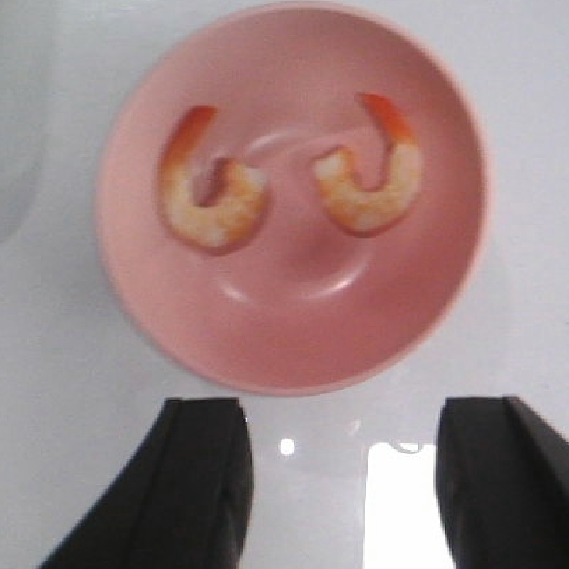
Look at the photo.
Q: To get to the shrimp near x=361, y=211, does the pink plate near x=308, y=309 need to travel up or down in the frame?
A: up
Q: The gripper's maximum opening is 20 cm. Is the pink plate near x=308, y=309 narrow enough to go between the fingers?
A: Yes
